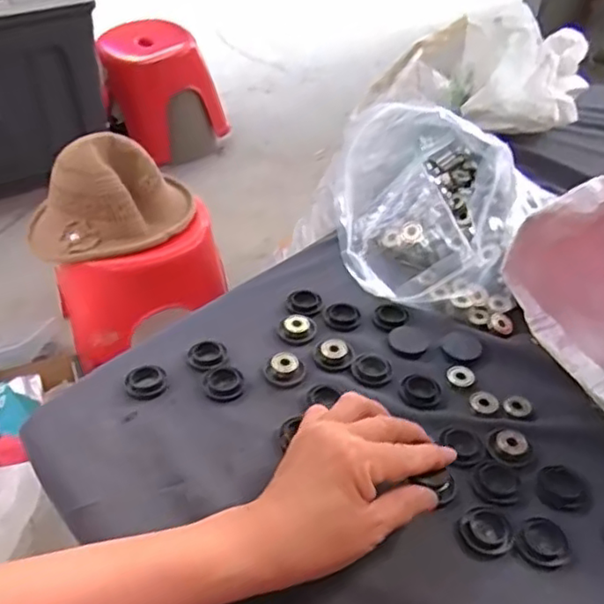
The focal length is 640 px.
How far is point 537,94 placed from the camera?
71.9 centimetres

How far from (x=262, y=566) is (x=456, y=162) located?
50.0 centimetres

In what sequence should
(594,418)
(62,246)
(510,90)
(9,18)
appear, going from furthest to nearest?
1. (9,18)
2. (62,246)
3. (510,90)
4. (594,418)

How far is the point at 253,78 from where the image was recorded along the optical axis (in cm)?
223.7

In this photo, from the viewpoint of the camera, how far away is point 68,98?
1.54 metres

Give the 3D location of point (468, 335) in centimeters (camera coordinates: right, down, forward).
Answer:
(14.5, 2.9, 55.7)

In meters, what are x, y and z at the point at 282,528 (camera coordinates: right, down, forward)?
(-0.011, 0.122, 0.344)

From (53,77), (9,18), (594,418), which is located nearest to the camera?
(594,418)

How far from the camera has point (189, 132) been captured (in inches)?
74.48

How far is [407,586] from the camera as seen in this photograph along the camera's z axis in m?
0.38

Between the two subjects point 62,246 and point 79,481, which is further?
point 62,246

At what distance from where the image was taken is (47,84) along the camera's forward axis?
1477mm

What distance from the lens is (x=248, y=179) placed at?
1756 millimetres

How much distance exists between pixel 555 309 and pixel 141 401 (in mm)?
342

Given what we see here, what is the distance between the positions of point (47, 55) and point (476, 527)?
139.9 cm

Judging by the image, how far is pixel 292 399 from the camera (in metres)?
0.50

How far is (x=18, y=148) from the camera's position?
1.54 meters

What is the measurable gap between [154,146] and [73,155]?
0.95 metres

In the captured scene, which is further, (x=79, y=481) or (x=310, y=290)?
(x=310, y=290)

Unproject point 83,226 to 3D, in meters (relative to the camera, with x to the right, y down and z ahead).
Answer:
(-0.348, -0.120, 1.018)

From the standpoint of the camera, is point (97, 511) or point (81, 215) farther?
point (81, 215)

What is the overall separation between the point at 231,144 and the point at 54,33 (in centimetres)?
62.3

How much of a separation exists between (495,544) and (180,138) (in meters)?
1.69
